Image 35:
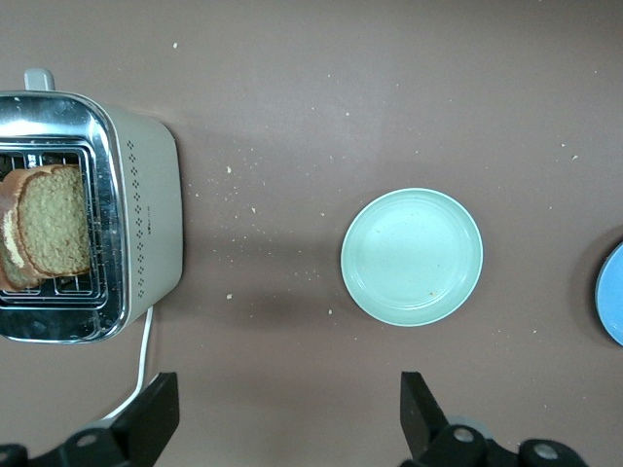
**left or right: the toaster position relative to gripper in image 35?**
left

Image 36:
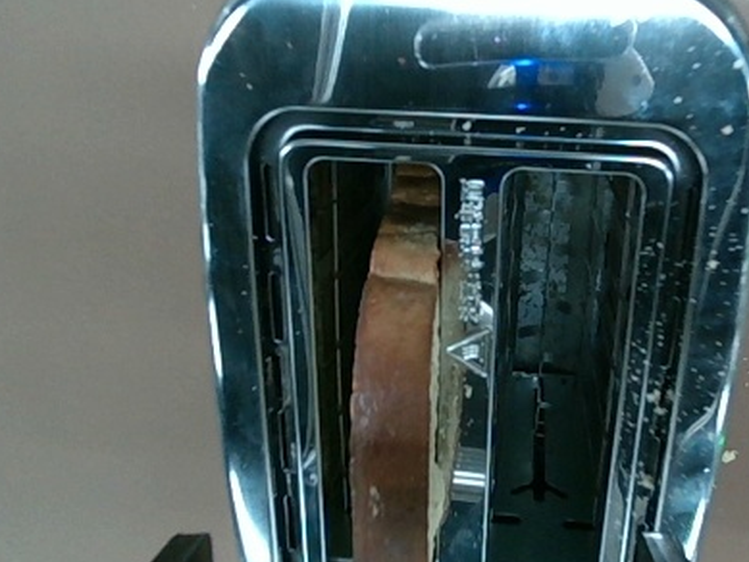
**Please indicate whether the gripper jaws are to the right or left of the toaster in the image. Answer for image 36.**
left

